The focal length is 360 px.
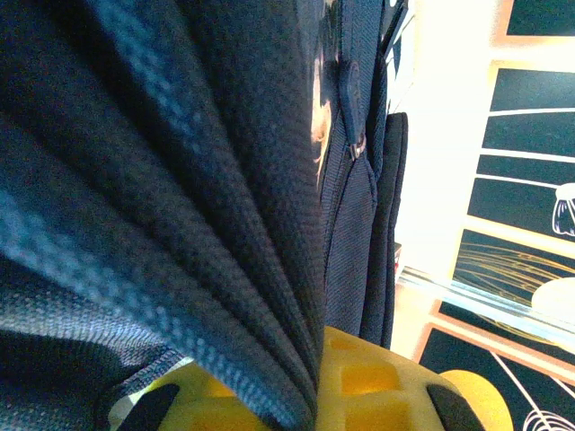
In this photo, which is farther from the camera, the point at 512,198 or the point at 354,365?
the point at 512,198

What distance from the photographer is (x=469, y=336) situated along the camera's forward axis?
0.827 meters

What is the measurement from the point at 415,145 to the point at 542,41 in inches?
9.40

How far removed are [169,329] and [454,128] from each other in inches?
24.38

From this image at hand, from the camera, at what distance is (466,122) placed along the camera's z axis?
0.551 metres

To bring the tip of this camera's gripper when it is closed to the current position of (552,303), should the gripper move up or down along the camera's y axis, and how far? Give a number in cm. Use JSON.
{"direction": "down", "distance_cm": 14.7}

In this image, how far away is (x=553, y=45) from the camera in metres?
0.420

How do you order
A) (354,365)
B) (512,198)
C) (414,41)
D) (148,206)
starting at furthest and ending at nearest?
(512,198), (414,41), (354,365), (148,206)

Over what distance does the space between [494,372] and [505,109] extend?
57.9 cm

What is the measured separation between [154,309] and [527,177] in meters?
0.665

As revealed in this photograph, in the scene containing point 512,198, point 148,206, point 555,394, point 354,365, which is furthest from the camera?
point 555,394

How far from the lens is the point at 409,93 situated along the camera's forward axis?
0.541m

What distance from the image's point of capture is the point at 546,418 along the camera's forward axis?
701 millimetres

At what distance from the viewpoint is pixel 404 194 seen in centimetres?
72.2

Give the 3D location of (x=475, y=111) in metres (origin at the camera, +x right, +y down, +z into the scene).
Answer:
(0.285, -0.159, 0.530)

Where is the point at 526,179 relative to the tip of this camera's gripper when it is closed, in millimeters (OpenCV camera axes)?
(388, -96, 475)

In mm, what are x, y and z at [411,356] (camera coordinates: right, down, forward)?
(292, 325, 823)

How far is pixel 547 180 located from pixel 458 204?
157 millimetres

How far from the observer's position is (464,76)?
0.500m

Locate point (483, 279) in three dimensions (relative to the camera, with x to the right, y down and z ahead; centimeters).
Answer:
(45.7, 14.4, 81.5)

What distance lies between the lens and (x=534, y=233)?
0.640 metres

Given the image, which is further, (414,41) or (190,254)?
(414,41)

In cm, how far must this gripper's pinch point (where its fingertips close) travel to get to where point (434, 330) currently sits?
86.9

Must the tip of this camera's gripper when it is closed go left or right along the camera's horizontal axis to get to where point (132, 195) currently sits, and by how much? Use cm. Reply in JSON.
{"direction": "left", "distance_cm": 2.0}

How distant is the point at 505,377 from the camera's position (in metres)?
0.759

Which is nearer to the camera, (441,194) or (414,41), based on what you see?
(414,41)

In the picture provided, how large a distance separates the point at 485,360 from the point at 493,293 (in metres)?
0.154
